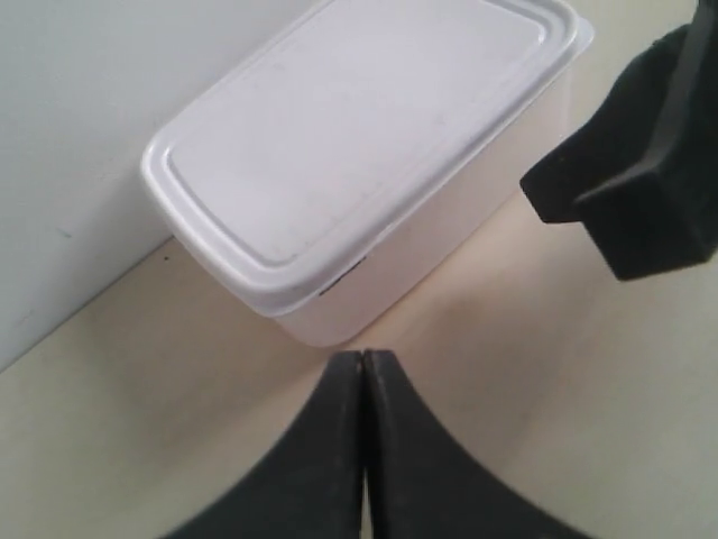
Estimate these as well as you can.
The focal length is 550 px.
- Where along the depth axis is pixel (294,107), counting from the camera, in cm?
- 24.6 cm
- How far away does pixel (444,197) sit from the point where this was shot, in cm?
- 21.6 cm
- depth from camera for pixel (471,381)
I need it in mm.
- 223 mm
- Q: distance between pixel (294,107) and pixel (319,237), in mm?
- 74 mm
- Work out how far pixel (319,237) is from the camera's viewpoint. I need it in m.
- 0.202 m
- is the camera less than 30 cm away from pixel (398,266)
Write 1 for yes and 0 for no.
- 1
